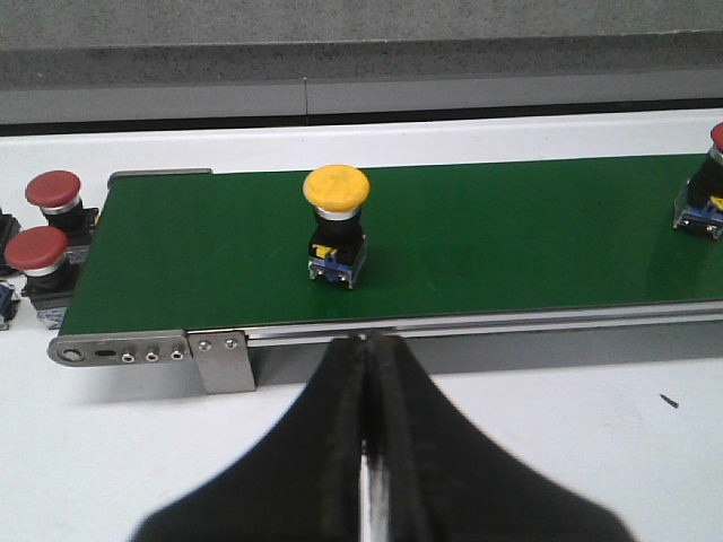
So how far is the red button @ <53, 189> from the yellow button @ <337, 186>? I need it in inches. 9.1 inches
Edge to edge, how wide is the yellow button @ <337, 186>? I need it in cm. 3.8 centimetres
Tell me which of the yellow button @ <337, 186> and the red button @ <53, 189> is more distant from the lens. the red button
